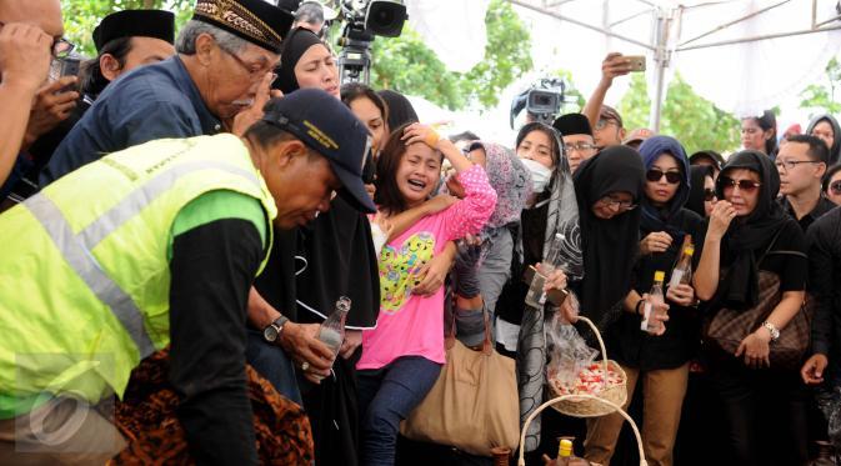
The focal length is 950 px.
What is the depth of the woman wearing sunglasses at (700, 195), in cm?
632.0
